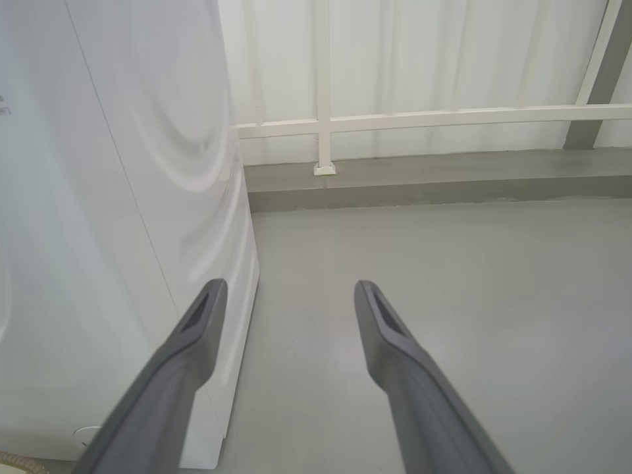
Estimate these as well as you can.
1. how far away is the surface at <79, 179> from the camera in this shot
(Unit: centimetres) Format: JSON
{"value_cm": 18.9}
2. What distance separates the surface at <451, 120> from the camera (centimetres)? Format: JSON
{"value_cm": 109.9}
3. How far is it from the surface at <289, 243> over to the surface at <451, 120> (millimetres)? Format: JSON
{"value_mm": 658}
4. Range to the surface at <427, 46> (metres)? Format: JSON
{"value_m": 1.038}
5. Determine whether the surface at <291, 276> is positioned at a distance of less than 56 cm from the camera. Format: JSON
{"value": false}
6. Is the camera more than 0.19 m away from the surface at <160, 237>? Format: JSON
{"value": true}
